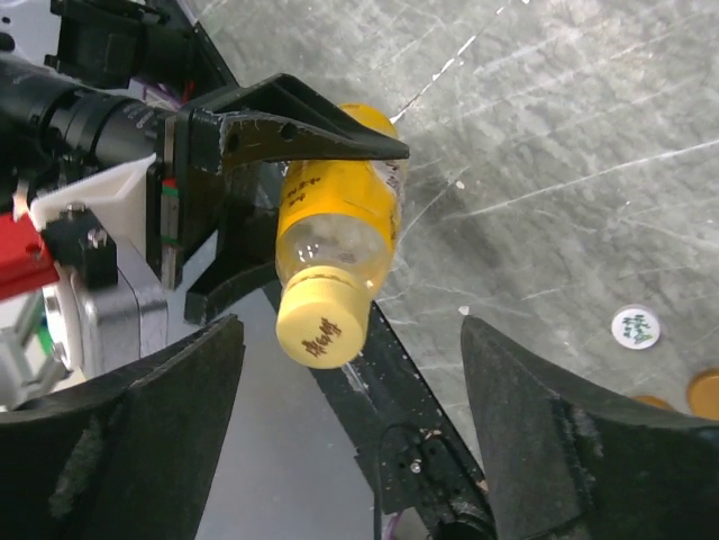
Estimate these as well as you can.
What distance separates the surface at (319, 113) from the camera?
In this image, the depth of the surface at (319, 113) is roughly 23.5 centimeters.
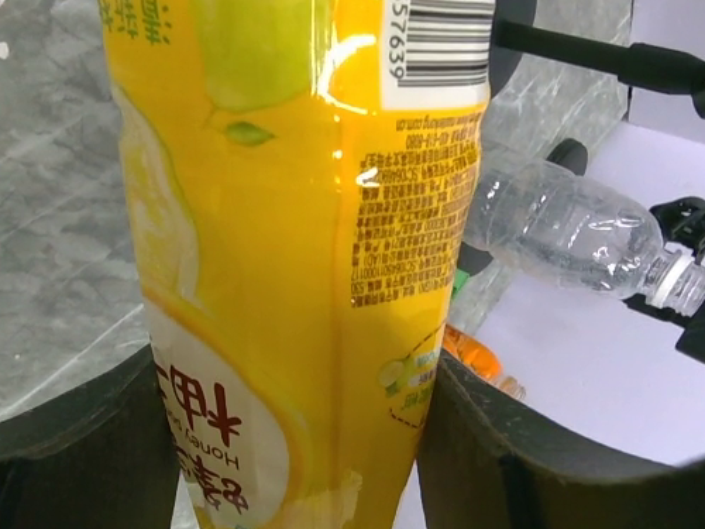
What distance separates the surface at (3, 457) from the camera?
In this image, the depth of the surface at (3, 457) is roughly 6.1 centimeters.
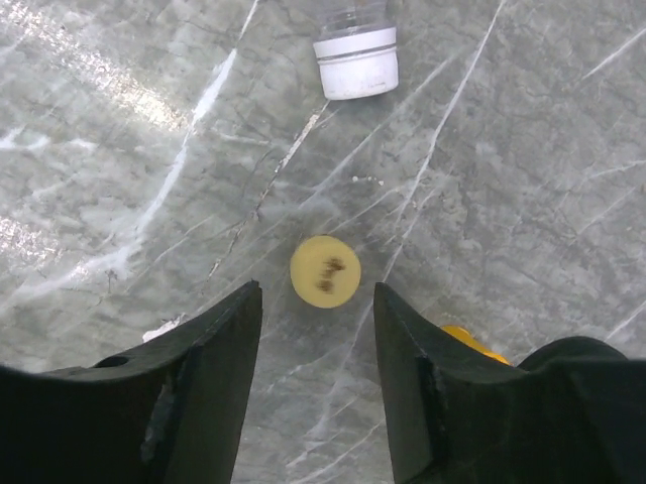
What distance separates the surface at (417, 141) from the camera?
In this image, the depth of the surface at (417, 141) is roughly 18.6 centimeters.
